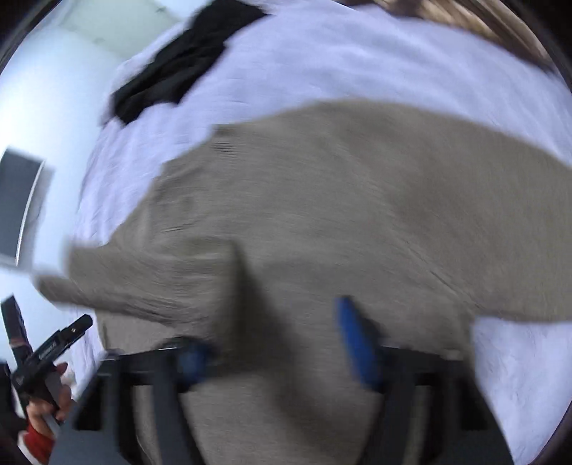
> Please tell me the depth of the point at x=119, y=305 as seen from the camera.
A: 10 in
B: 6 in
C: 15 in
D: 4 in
A: 10 in
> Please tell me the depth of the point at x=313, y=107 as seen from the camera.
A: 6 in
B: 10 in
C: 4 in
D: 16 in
A: 6 in
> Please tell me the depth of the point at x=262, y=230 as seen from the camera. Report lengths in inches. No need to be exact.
7 in
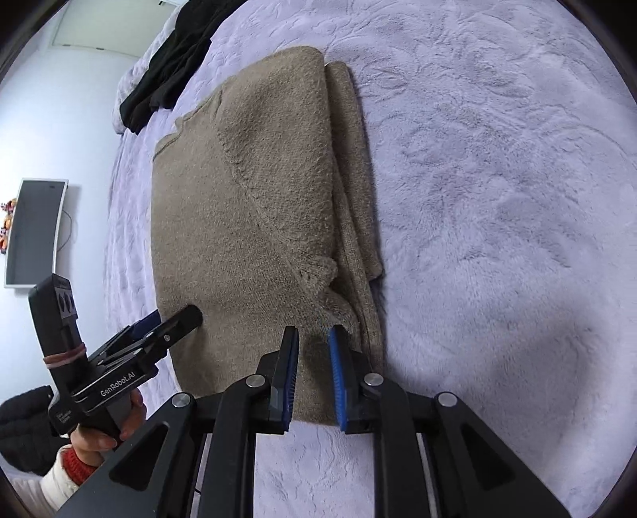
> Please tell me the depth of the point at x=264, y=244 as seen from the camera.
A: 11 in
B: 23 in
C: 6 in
C: 6 in
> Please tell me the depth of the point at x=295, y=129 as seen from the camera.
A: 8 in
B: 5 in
B: 5 in
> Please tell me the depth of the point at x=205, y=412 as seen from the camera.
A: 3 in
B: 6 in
A: 3 in
